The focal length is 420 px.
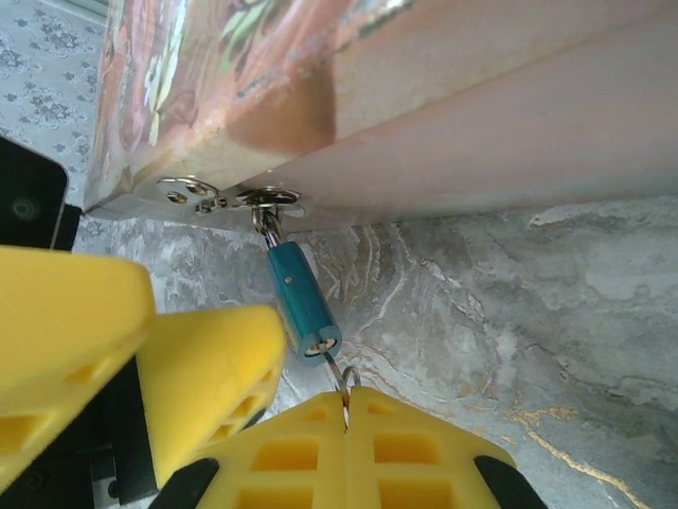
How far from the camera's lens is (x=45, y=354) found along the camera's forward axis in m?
0.07

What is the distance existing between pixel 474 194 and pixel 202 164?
0.204 ft

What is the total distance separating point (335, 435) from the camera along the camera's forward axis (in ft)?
0.23

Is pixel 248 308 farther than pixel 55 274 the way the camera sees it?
Yes

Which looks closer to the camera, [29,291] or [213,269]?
[29,291]

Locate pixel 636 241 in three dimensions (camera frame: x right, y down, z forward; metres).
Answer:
(0.065, -0.003, 0.090)

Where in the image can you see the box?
[445, 97]

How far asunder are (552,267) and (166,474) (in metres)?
0.13

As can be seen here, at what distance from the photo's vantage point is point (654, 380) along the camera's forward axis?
3.36 inches

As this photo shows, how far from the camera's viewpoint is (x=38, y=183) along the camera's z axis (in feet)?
0.49

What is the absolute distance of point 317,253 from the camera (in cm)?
18.6

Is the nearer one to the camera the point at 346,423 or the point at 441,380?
the point at 346,423

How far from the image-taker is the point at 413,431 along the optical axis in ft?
0.23

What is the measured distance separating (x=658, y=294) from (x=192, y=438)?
0.418 ft

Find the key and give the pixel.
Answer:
(341, 380)

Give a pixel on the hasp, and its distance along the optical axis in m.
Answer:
(254,197), 0.104 m

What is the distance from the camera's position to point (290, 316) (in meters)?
0.10

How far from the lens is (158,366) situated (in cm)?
13.5

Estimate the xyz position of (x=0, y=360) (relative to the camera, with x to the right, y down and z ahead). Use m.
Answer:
(-0.051, 0.016, 0.062)
